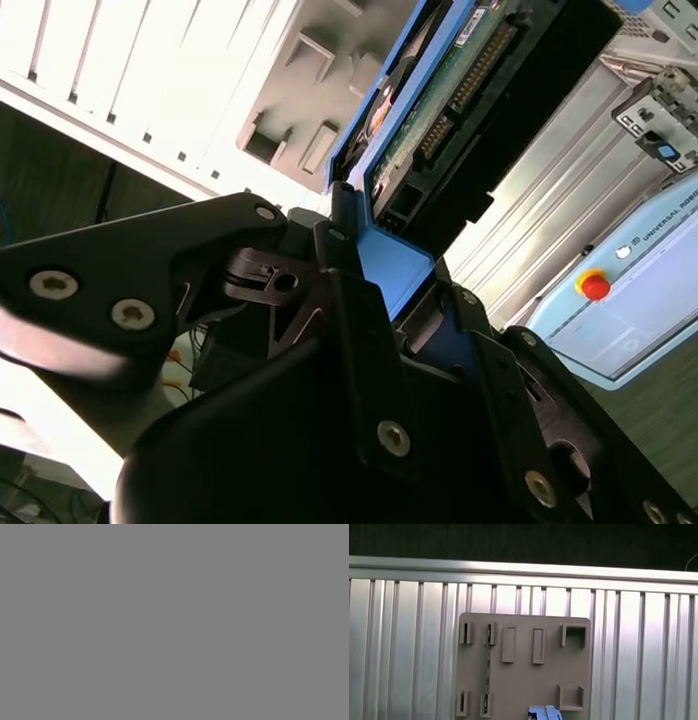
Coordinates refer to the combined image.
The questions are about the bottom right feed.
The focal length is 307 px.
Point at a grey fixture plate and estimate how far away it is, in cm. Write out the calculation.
Position in the image: (517, 684)
Opposite edges: (456, 681), (590, 689)
Apparent size = sqrt((590 - 456)^2 + (689 - 681)^2) = 134 px
Physical size ≈ 21.1 cm
Depth = focal length * physical size / apparent size = 307 * 21.1 / 134 = 48.3 cm
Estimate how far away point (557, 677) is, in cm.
47.7
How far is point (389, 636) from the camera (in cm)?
49.0
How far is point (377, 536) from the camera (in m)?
1.313
